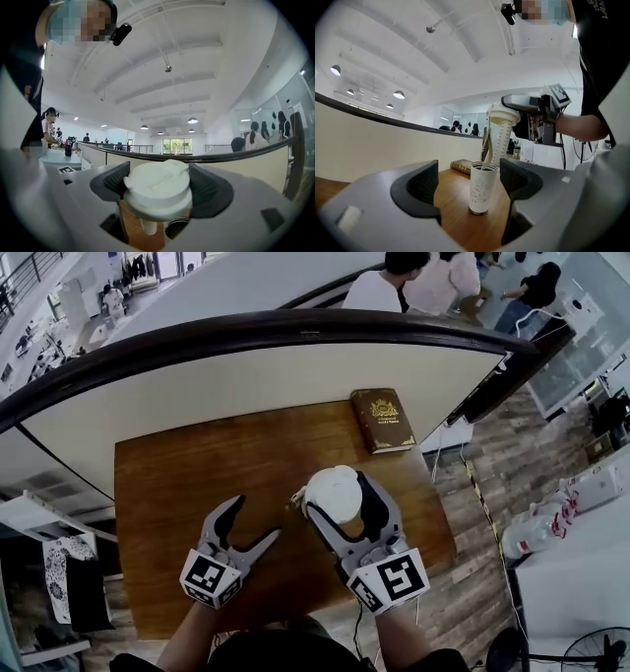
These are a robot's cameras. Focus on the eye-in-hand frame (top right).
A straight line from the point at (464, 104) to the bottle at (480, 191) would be 4.31 m long.
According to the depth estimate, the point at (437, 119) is 3.37 m from the camera.
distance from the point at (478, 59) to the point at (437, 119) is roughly 2.89 m
